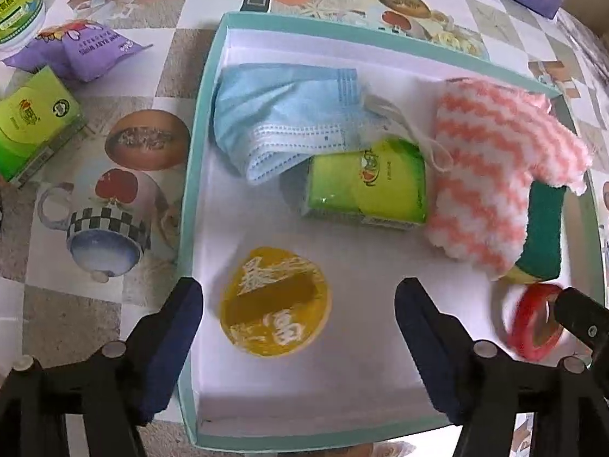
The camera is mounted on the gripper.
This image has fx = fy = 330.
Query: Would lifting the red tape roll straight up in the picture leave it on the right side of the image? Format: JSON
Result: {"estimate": "yes"}
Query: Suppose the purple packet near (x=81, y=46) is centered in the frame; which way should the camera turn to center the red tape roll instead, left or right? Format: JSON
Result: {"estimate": "right"}
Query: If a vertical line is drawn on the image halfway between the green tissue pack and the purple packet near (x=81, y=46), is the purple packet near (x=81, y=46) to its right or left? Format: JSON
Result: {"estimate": "left"}
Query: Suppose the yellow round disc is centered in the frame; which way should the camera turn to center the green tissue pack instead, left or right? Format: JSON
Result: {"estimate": "right"}
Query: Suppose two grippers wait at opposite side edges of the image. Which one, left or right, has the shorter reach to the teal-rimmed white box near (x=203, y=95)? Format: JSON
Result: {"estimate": "left"}
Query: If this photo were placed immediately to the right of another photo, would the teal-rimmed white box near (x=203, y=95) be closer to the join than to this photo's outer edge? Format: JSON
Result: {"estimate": "yes"}
